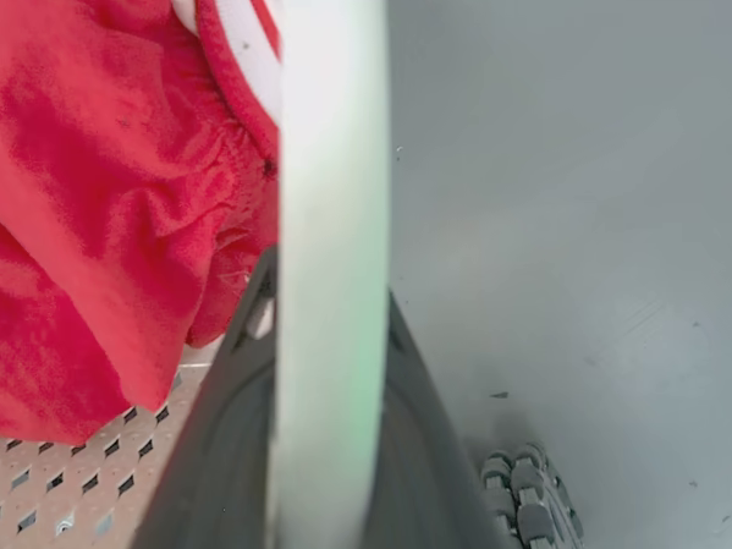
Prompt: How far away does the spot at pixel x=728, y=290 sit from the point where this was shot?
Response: The spot at pixel x=728, y=290 is at a depth of 24.6 cm.

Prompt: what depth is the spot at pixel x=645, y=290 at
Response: The depth of the spot at pixel x=645, y=290 is 24.9 cm.

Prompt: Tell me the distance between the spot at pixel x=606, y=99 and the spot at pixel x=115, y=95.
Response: The distance from the spot at pixel x=606, y=99 to the spot at pixel x=115, y=95 is 18.1 cm.

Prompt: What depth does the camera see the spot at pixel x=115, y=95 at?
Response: The z-distance from the camera to the spot at pixel x=115, y=95 is 15.1 cm.

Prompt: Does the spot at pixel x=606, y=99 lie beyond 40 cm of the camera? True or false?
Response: False.

